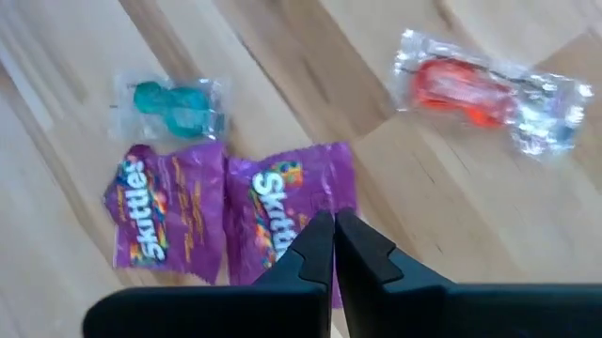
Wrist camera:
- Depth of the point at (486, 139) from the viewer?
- 5.4 inches from the camera.
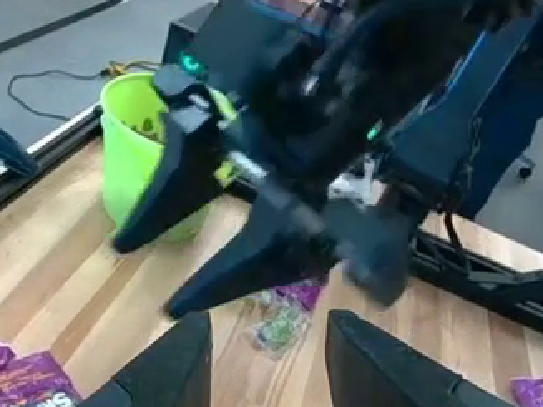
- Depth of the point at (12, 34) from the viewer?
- 108.8 inches from the camera.
